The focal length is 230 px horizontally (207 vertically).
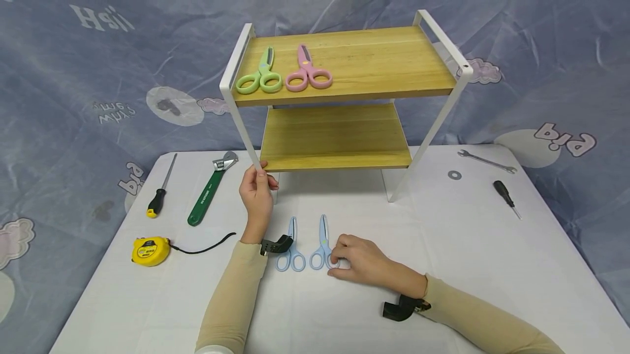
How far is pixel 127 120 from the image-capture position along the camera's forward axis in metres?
0.60

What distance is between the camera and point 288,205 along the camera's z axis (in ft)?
1.90

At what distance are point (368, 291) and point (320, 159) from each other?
0.29m

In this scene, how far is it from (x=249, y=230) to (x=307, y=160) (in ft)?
0.61

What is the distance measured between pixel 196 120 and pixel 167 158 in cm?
19.9

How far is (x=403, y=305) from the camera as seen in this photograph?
39.4 centimetres

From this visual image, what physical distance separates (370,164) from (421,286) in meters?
0.25

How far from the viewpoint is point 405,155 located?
1.440 ft

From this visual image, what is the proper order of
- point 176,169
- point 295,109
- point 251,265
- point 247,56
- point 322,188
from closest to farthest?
point 247,56 → point 251,265 → point 295,109 → point 322,188 → point 176,169

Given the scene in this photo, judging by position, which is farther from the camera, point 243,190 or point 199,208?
point 199,208

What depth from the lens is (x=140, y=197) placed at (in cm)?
62.7

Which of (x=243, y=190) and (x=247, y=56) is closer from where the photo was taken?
(x=247, y=56)

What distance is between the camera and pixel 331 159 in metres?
0.44

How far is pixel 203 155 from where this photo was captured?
697 millimetres

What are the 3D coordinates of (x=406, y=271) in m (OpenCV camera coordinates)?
(0.172, 0.183, 0.407)

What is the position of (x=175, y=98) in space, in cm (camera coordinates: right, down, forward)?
(-31.4, -20.6, 55.0)

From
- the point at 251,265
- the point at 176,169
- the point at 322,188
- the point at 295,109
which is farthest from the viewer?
the point at 176,169

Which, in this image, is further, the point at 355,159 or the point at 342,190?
the point at 342,190

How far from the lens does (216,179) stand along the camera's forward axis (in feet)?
2.11

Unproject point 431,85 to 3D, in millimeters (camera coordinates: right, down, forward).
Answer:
(151, -126, 286)

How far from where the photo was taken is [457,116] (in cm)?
63.4

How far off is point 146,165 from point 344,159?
611 mm

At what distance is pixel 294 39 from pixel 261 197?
31.5cm
